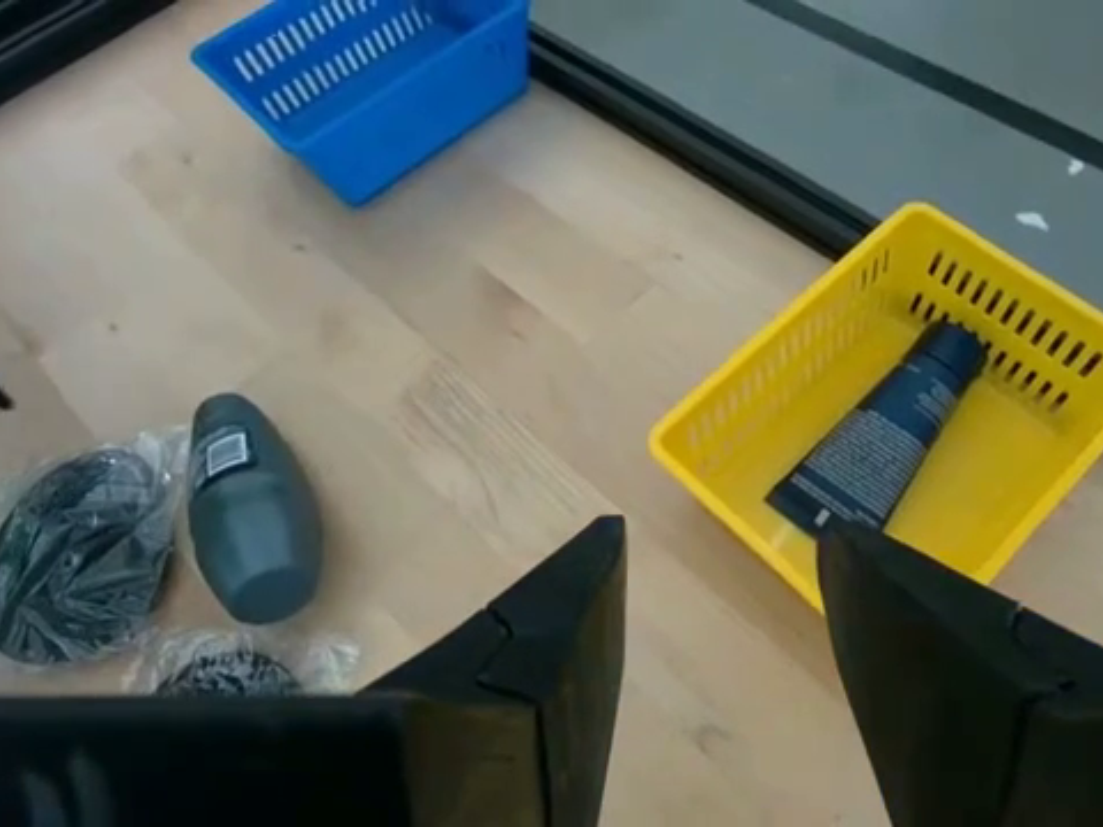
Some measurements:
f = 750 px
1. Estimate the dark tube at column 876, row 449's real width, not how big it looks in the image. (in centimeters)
3.4 cm
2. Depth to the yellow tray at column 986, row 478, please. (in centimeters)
29.7 cm
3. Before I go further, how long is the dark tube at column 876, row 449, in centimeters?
10.3 cm
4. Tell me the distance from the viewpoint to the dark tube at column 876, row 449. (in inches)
11.5 in
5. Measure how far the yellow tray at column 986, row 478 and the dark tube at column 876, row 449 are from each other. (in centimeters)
4.7 cm
